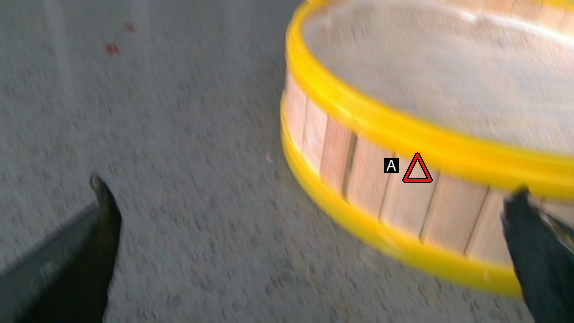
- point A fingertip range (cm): 8.7
